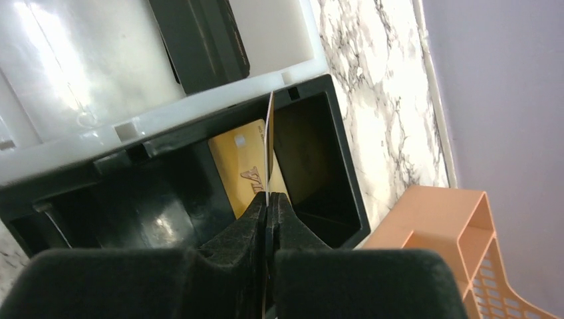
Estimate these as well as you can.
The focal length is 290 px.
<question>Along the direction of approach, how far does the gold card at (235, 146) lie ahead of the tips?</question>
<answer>2.9 inches</answer>
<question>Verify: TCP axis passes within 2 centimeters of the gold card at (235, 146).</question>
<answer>no</answer>
